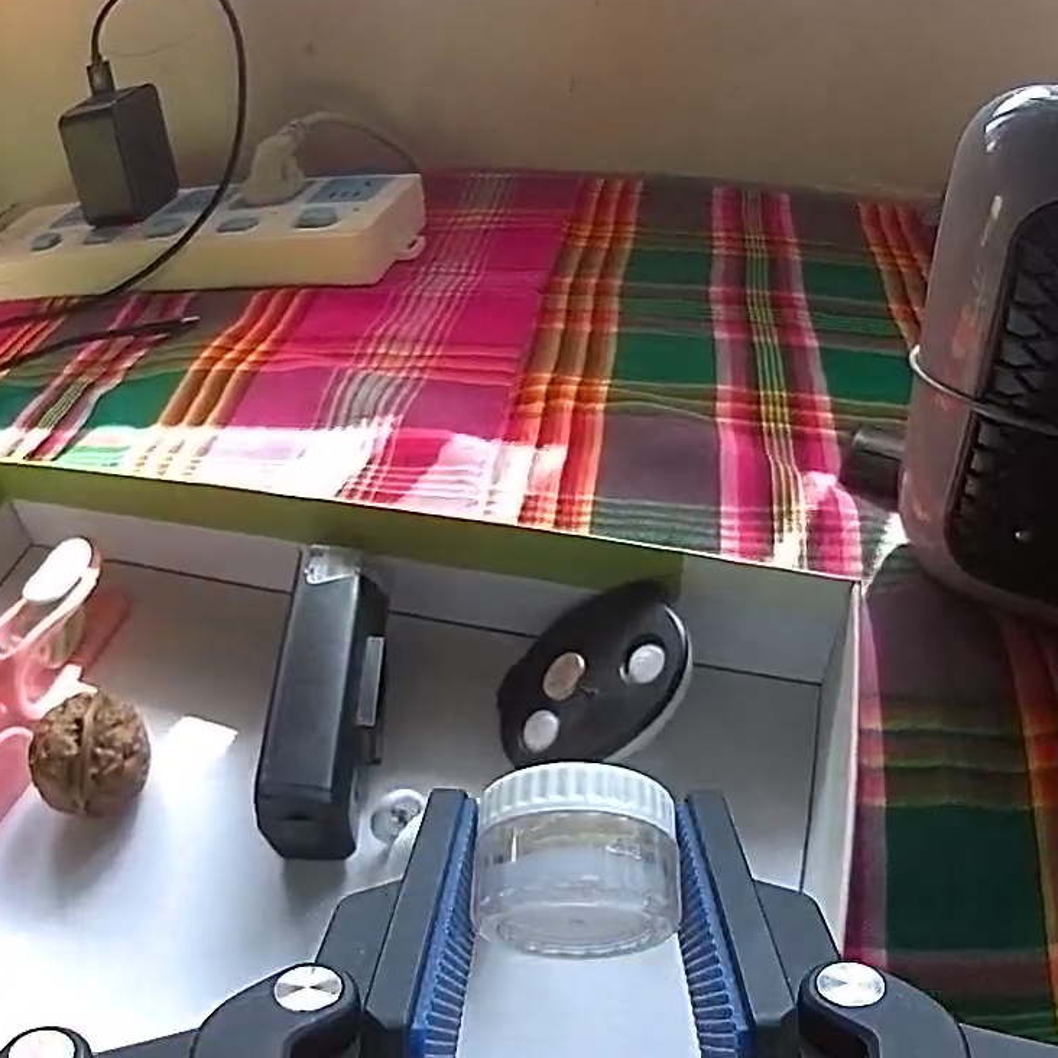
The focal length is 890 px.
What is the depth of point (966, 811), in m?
0.178
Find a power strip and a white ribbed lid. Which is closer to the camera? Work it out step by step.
Power strip: pixel (351, 227), depth ≈ 34.4 cm
White ribbed lid: pixel (544, 788), depth ≈ 10.9 cm
Compare the depths: 10.9 < 34.4
Answer: white ribbed lid
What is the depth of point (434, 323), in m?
0.332
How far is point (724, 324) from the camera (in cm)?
32.8
